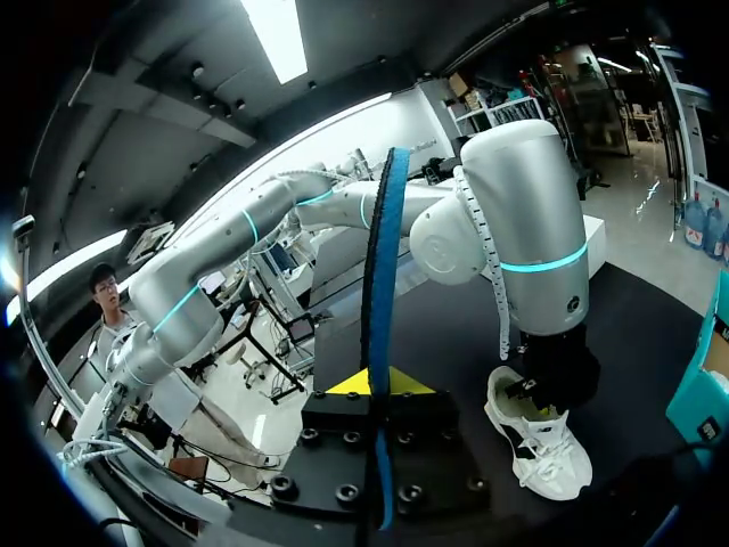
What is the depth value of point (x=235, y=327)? around 66.5 inches
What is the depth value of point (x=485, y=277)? around 29.7 inches
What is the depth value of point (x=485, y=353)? around 20.4 inches
